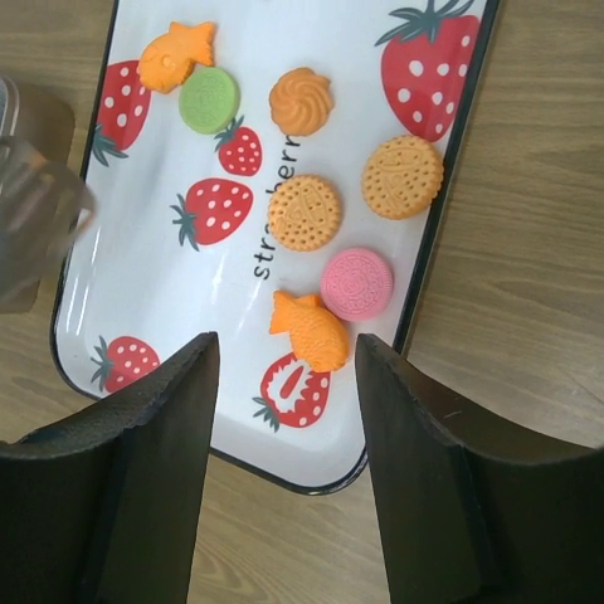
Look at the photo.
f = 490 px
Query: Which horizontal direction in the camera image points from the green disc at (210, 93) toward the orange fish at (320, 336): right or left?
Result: right
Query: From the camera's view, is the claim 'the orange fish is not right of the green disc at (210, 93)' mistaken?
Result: yes
